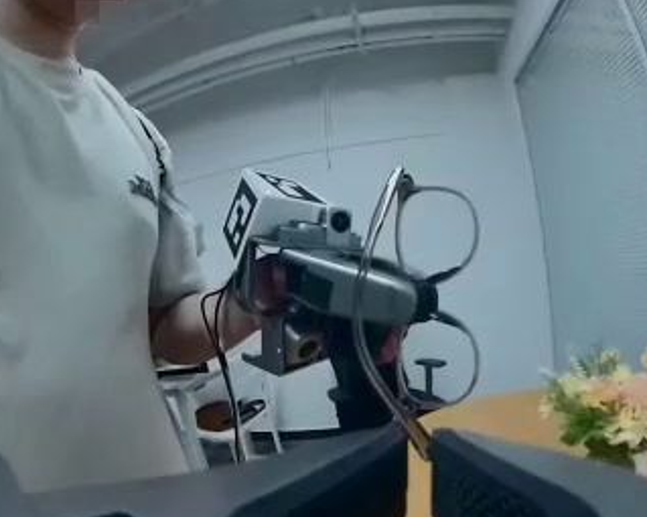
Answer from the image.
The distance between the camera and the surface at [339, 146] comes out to 2.24 m.
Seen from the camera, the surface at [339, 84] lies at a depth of 2.29 m.
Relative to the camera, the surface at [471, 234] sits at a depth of 1.83 m.
